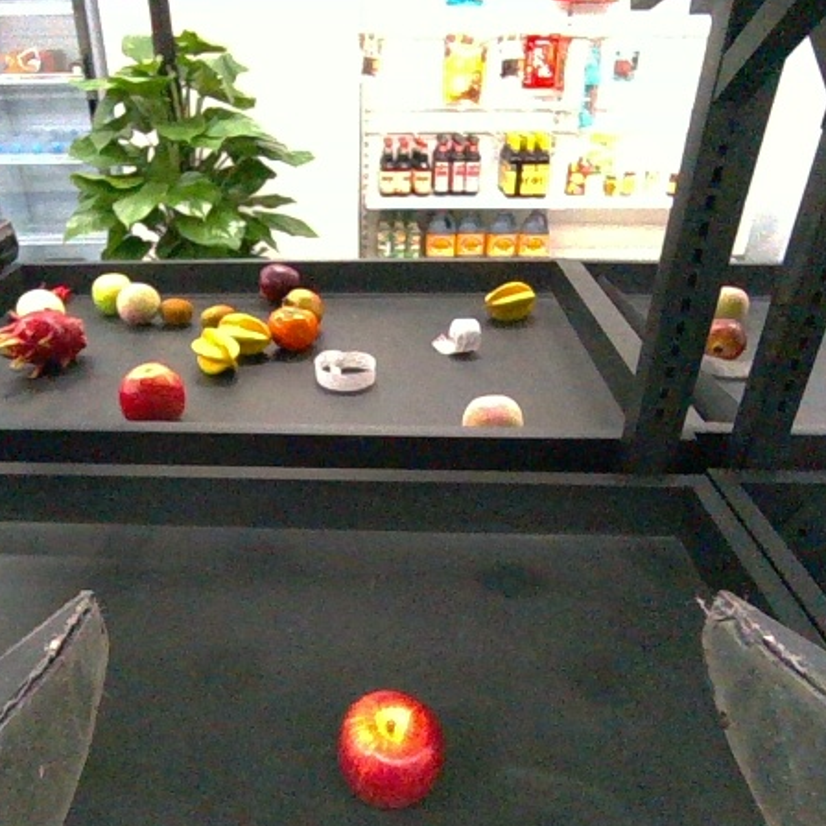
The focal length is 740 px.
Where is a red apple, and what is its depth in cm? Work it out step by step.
Position in the image: (388, 747)
Endpoints: (391, 690), (391, 808)
Size in pixels = 808 - 690 = 118 px
Real size ~ 8.2 cm
Depth = focal length * real size / size in pixels = 740 * 8.2 / 118 = 51.4 cm
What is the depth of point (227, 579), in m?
0.777
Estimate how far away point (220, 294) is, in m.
1.567
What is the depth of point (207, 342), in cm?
123.7
